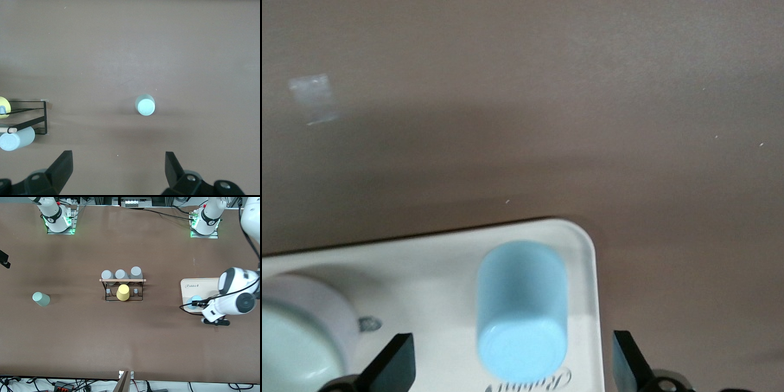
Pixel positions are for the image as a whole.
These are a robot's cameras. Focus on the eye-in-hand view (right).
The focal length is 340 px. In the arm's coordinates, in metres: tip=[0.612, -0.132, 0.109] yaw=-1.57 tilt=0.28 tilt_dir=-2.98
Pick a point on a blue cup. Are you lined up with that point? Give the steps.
Blue cup: pixel (521, 316)
Where the gripper would land: (515, 297)
Error right in the image ≈ 0.003 m
Error up in the image ≈ -0.005 m
Image right, in the arm's axes = (cos(yaw), sin(yaw)) = (cos(-1.57), sin(-1.57)) = (0.001, -1.000)
Image up, in the arm's axes = (-sin(yaw), cos(yaw)) = (1.000, 0.001)
Move = error right × image right + error up × image up = 0.003 × (0.001, -1.000) + (-0.005) × (1.000, 0.001) = (-0.005, -0.003) m
New position = tip + move = (0.612, -0.132) + (-0.005, -0.003) = (0.607, -0.135) m
Length of the move = √((-0.005)² + (-0.003)²) = 0.006 m
Lined up (within 0.02 m)? 0.006 < 0.02, so yes
